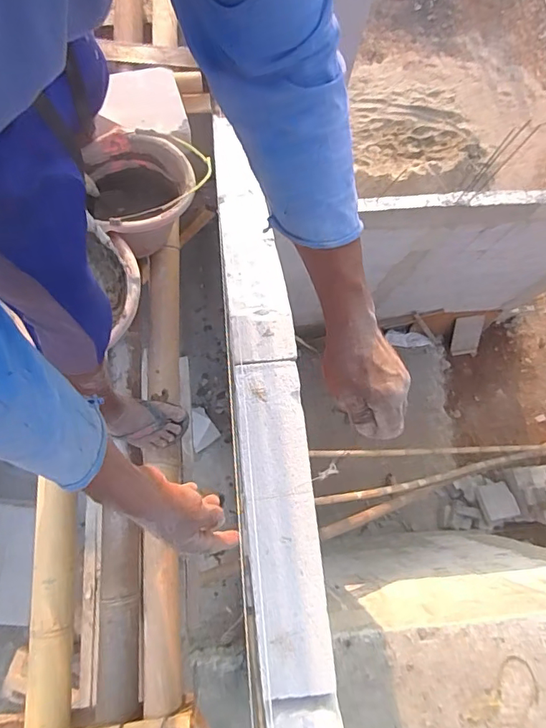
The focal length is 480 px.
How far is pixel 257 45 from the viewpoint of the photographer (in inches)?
12.26

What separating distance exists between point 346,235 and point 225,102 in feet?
0.48

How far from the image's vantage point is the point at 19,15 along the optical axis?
24.0cm

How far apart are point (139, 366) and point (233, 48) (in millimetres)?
854

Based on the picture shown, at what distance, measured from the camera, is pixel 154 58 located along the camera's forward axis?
1265 mm

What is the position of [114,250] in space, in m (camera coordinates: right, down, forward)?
(-0.311, -0.224, 0.909)

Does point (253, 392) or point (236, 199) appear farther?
point (236, 199)

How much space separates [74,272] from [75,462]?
0.945ft

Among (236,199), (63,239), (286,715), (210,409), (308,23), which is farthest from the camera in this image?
(210,409)

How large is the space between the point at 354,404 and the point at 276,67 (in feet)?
0.93

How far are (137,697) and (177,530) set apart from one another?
0.67 m

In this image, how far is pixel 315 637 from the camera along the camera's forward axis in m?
0.67

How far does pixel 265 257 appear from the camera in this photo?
0.85m

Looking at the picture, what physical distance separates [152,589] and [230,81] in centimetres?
91.5

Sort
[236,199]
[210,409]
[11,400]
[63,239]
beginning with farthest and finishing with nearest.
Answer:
1. [210,409]
2. [236,199]
3. [63,239]
4. [11,400]

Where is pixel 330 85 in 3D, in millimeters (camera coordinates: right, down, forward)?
(42, -205, 342)

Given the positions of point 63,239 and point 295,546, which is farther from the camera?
point 295,546

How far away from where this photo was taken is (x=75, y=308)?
2.073 feet

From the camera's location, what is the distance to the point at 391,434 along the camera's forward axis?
0.46 m

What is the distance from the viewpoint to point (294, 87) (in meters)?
0.34

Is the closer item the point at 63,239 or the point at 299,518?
the point at 63,239

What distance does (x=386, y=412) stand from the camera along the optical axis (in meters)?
0.45

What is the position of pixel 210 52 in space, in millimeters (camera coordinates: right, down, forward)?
(-44, -224, 327)
